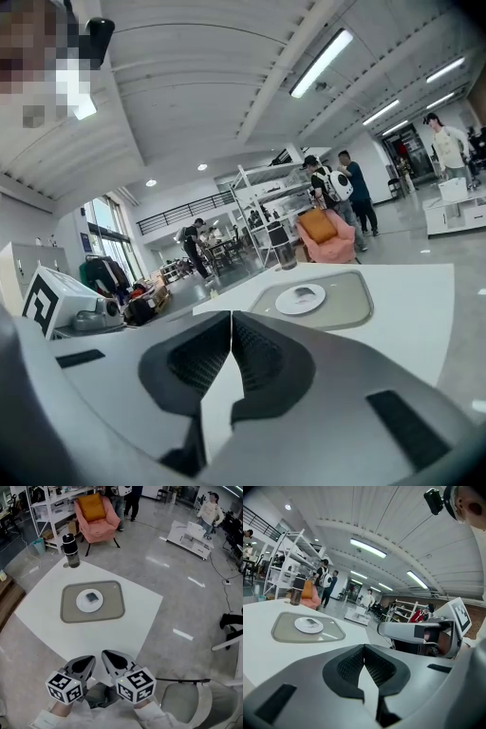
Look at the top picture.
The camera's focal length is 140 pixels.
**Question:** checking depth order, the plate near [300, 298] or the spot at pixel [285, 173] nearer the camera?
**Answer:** The plate near [300, 298].

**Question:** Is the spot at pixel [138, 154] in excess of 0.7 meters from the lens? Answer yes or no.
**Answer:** Yes.

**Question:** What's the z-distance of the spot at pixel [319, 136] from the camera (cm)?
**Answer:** About 339.1 centimeters.

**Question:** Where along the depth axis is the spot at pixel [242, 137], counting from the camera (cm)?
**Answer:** About 245.3 centimeters.

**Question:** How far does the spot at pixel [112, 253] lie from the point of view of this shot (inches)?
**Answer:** About 144.9 inches.

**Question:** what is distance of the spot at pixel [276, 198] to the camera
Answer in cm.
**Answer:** About 267.3 centimeters.

